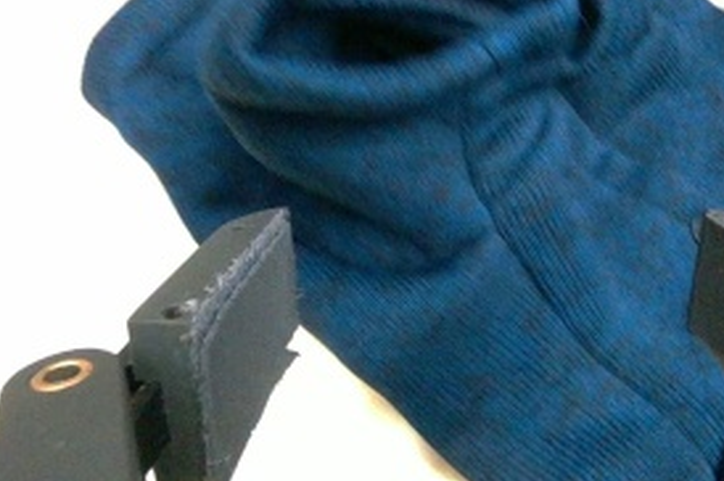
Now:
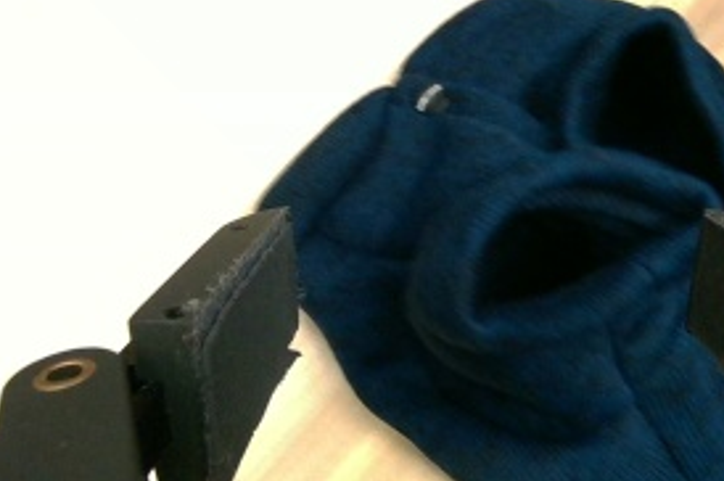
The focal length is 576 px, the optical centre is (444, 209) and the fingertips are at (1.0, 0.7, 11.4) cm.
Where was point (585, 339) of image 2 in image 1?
[433, 151]
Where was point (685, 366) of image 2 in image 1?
[547, 183]
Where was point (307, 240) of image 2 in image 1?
[139, 75]
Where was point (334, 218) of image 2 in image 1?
[170, 53]
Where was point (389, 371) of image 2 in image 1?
[227, 206]
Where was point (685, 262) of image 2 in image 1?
[528, 45]
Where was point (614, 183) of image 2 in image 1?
out of view
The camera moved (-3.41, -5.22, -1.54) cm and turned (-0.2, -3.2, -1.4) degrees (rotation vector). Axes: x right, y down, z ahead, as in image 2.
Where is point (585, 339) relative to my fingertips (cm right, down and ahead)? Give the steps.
In image 1: (433, 151)
Lens distortion: small
With the camera's turn undone = (433, 151) rotated by (0.2, 3.2, 1.4) degrees = (467, 149)
Shift in y = 149 - 339 = -190 px
Pixels from centre = 149 - 209 = -60 px
Depth = (focal length * move down - pixels from centre * move ahead) / shift = (576 * (-5.22) - (-60) * (-1.54)) / (-190) = (-3006.72 - 92.4) / (-190) = -3099.12 / (-190) = 16.3 cm
Right of the camera = (x - centre x) * depth / focal length = (585 - 444) * 16.3 / 576 = 4.0 cm
Down from the camera = (y - centre y) * depth / focal length = (339 - 209) * 16.3 / 576 = 3.7 cm
Offset = (right, down, depth) - fingertips = (4.0, 3.7, 16.3) - (1.0, 0.7, 11.4) = (3.0, 3.0, 4.9) cm
Between the fingers? no
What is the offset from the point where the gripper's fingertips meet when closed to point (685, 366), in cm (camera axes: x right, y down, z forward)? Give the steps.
In image 1: (547, 183)
Lens distortion: small
With the camera's turn undone = (547, 183) rotated by (0.2, 3.2, 1.4) degrees = (581, 184)
Shift in y = 184 - 366 = -182 px
Pixels from centre = 184 - 209 = -25 px
Depth = (focal length * move down - pixels from centre * move ahead) / shift = (576 * (-5.22) - (-25) * (-1.54)) / (-182) = (-3006.72 - 38.5) / (-182) = -3045.22 / (-182) = 16.7 cm
Right of the camera = (x - centre x) * depth / focal length = (685 - 444) * 16.7 / 576 = 7.0 cm
Down from the camera = (y - centre y) * depth / focal length = (366 - 209) * 16.7 / 576 = 4.6 cm
Offset = (right, down, depth) - fingertips = (7.0, 4.6, 16.7) - (1.0, 0.7, 11.4) = (6.0, 3.9, 5.3) cm
Between the fingers? no
